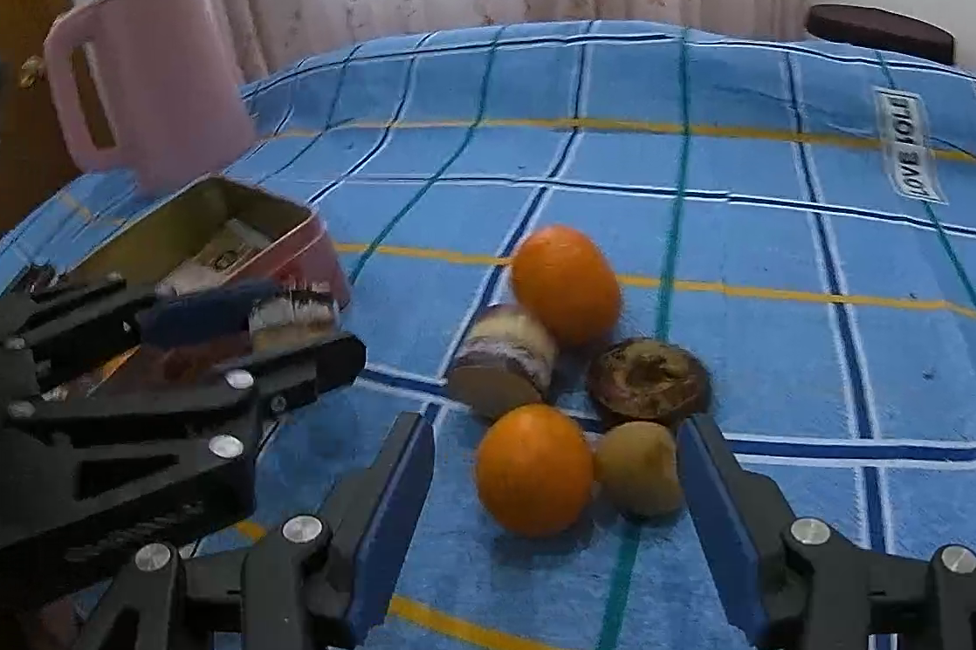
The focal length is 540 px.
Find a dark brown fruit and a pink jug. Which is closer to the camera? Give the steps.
Dark brown fruit: pixel (649, 373), depth ≈ 16.5 cm
Pink jug: pixel (143, 78), depth ≈ 35.0 cm
Comparison: 16.5 < 35.0
Answer: dark brown fruit
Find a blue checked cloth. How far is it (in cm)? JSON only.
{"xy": [807, 296], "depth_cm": 21.0}
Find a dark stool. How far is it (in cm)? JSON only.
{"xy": [878, 30], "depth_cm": 145.2}
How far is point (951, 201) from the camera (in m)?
0.260
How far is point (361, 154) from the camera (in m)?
0.389
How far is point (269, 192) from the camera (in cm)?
24.5
